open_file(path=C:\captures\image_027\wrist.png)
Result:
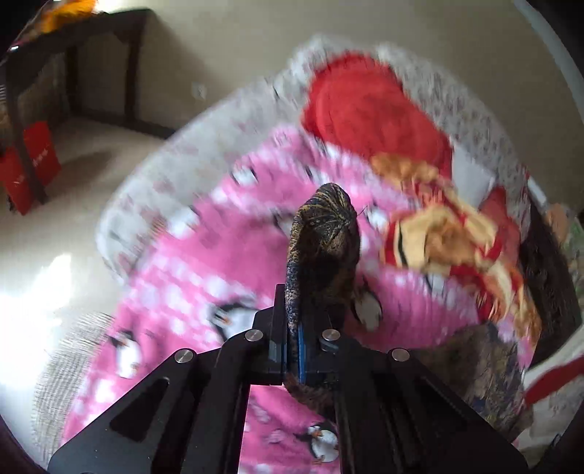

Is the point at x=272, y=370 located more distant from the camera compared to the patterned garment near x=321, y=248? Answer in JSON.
{"answer": false}

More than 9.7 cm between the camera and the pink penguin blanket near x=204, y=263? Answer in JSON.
{"answer": true}

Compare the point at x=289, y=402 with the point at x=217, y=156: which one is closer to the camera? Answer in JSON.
{"answer": "point at x=289, y=402"}

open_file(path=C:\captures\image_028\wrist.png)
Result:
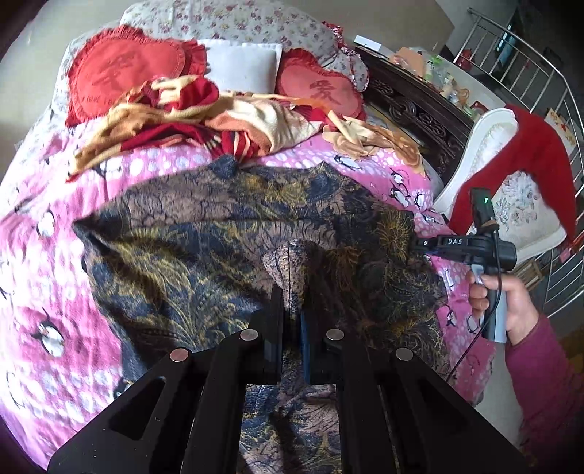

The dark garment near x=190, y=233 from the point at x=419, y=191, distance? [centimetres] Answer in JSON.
{"answer_cm": 61.3}

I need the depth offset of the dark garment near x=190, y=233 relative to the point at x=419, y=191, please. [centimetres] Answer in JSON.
{"answer_cm": -36.8}

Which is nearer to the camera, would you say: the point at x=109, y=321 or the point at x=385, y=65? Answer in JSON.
{"answer": "point at x=109, y=321"}

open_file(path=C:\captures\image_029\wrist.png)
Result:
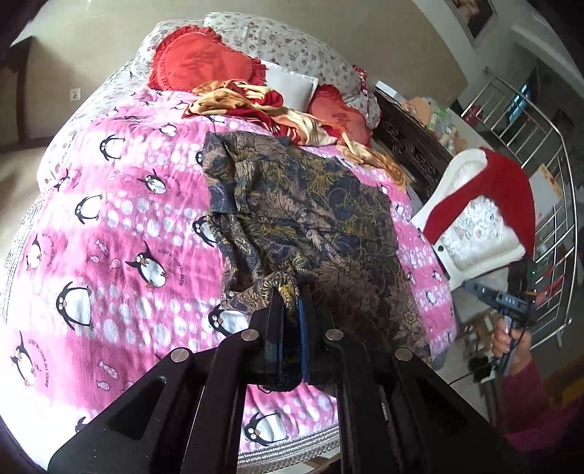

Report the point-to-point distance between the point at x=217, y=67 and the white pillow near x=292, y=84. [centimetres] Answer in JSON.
{"answer_cm": 33.1}

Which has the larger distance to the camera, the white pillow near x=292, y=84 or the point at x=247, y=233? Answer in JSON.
{"answer": "white pillow near x=292, y=84"}

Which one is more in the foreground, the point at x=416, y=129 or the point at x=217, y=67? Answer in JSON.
{"answer": "point at x=217, y=67"}

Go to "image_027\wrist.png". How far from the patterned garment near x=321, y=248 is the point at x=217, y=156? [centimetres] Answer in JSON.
{"answer_cm": 27.3}

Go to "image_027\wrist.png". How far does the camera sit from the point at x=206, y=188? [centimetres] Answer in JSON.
{"answer_cm": 29.2}

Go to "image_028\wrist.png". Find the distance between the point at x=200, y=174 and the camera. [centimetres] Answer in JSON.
{"answer_cm": 22.8}

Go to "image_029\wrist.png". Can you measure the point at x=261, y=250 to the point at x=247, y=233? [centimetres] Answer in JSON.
{"answer_cm": 3.4}

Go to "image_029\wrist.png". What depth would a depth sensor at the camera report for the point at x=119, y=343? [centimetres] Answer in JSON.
{"answer_cm": 16.4}

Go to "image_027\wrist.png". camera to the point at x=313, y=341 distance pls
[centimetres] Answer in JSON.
{"answer_cm": 7.4}

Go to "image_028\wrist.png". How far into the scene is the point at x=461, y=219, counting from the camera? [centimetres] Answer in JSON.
{"answer_cm": 56.6}

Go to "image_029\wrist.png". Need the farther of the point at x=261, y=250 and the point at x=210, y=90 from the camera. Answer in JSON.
{"answer": "point at x=210, y=90"}

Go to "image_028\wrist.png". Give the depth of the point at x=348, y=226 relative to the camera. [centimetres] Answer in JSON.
{"answer_cm": 27.7}

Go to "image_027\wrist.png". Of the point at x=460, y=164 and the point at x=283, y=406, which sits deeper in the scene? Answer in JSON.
{"answer": "point at x=460, y=164"}

